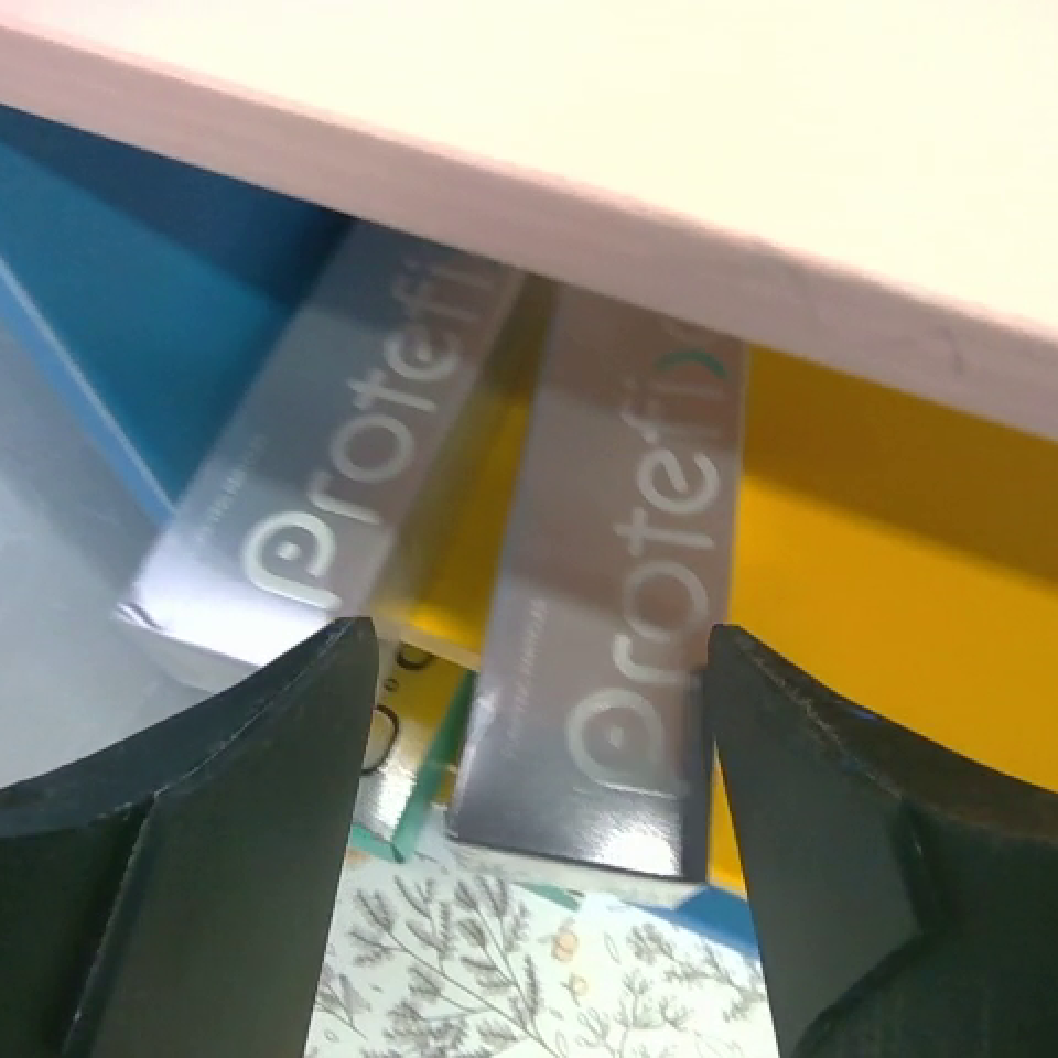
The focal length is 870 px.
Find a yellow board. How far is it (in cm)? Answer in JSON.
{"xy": [1052, 607], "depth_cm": 19.8}
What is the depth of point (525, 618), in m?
0.156
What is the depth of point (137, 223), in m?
0.158
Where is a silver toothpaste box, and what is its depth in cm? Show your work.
Pixel: (587, 759)
Endpoints: (499, 575), (722, 620)
Apparent size = sqrt((722 - 499)^2 + (620 - 575)^2) = 227 px
Real size: about 4.1 cm
Distance = focal length * real size / apparent size = 870 * 4.1 / 227 = 15.7 cm
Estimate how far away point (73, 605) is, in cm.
29.0
